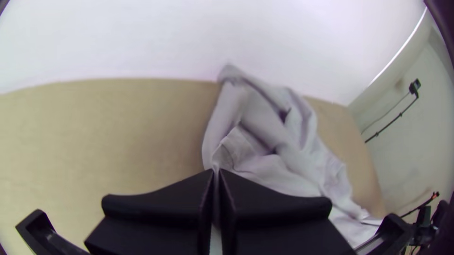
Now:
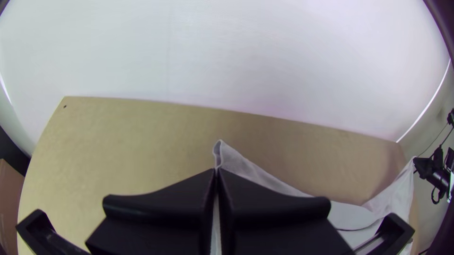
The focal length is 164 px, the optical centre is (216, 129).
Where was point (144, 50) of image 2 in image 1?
out of view
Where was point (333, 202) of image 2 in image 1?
hidden
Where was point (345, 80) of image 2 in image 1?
[183, 10]
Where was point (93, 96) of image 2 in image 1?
out of view
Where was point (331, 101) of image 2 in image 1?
[171, 46]
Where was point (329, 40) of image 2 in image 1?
out of view
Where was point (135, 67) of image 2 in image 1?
out of view
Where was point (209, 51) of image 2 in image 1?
out of view
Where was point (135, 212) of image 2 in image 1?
on the gripper
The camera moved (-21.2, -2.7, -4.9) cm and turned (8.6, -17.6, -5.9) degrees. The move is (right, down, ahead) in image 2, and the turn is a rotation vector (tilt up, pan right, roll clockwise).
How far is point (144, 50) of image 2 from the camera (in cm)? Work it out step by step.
Match in image 1: out of view, so can't triangulate
Depth by eye: about 18.2 cm
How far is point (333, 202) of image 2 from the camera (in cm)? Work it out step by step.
Match in image 1: hidden, so can't triangulate
Depth by eye: about 18.1 cm
